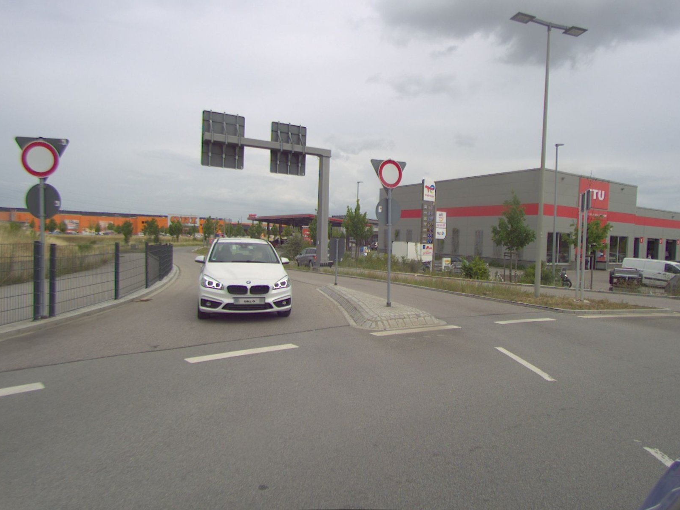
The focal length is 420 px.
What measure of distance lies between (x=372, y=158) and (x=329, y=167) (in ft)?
59.2

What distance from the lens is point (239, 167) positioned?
2485 centimetres

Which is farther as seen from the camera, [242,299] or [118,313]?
[118,313]

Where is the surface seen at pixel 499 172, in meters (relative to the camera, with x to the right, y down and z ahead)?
(15.81, -7.84, 41.25)

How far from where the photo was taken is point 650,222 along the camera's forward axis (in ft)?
162

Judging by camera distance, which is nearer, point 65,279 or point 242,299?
point 242,299

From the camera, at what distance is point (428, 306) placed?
34.0ft

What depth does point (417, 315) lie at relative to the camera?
26.7 ft

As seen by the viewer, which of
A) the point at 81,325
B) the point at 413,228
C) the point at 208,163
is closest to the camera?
the point at 81,325

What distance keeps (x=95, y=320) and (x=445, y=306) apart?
754 cm

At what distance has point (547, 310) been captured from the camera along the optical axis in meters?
9.81

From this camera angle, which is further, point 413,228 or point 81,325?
point 413,228

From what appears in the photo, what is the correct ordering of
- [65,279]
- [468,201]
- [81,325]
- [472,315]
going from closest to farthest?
[81,325], [472,315], [65,279], [468,201]

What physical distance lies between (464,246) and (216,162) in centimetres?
2959

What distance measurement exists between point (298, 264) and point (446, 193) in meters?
23.8

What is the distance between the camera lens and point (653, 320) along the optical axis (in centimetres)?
884

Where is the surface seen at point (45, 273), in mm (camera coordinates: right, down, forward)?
(-11456, 695, 16746)

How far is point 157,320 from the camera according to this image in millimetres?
7630

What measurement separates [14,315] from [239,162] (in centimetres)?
1825

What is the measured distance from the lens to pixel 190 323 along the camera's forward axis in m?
7.48

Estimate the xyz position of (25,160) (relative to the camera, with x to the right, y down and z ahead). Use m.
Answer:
(-5.28, -1.54, 7.22)

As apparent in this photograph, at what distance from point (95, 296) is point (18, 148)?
451 cm

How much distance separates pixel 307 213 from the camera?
69445mm
